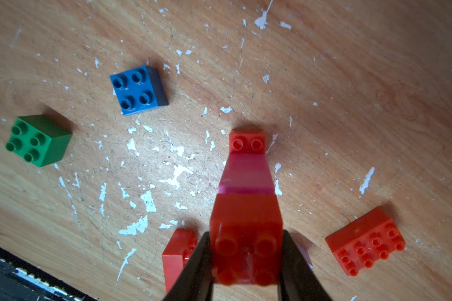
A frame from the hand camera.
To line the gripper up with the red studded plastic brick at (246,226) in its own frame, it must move 2.9 cm up.
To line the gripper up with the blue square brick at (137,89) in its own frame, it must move 5.8 cm up.
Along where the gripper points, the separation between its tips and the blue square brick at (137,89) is 8.3 cm.
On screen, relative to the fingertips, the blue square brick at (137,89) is higher.
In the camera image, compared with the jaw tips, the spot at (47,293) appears lower.
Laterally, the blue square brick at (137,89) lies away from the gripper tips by 9.0 cm to the left.
